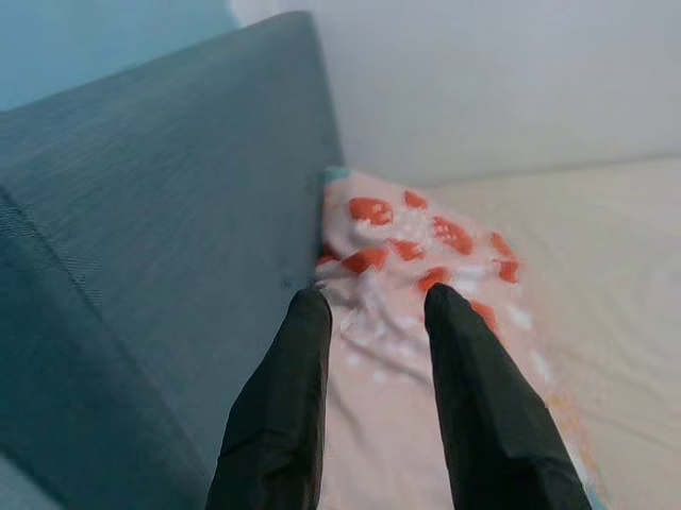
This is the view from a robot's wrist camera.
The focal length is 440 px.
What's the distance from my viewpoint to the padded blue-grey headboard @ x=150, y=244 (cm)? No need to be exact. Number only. 22
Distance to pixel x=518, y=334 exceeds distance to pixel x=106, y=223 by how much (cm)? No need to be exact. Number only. 30
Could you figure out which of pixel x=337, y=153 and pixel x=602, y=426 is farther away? pixel x=337, y=153
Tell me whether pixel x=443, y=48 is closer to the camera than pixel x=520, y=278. nope
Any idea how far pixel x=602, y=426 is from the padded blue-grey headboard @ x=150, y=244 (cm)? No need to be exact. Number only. 56
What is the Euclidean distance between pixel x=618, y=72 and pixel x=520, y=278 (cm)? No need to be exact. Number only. 64
